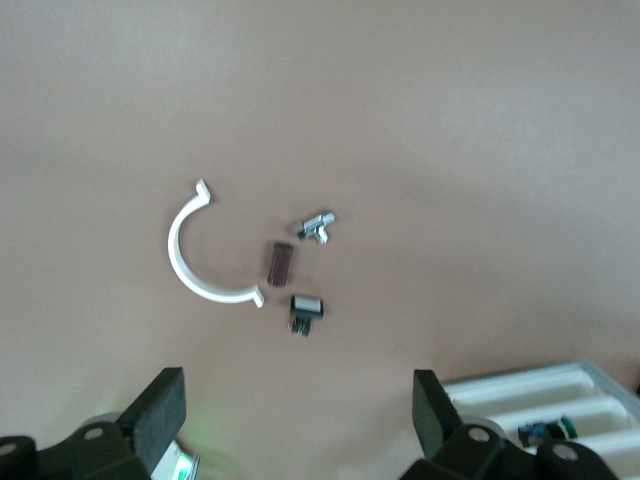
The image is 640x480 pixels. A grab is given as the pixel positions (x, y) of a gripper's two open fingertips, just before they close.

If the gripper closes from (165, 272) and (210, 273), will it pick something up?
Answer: Yes

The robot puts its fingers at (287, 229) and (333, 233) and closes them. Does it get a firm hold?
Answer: Yes

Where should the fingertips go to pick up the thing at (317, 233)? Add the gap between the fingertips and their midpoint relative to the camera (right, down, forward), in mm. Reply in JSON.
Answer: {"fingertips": [[309, 210], [326, 245]], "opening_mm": 58, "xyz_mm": [-7, -23, 566]}

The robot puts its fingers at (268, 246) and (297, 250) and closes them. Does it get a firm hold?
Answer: Yes

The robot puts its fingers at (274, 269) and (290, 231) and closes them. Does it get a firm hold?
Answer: No

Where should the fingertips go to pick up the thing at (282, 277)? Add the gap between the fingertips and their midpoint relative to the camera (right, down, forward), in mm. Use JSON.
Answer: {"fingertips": [[264, 259], [295, 265]], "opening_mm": 46, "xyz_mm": [-64, 27, 579]}

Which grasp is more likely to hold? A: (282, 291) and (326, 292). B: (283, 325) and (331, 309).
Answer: B

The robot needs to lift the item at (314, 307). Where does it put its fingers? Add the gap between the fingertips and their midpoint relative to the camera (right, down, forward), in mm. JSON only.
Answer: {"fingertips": [[283, 322], [330, 299]], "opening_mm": 82, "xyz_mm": [-26, 104, 609]}

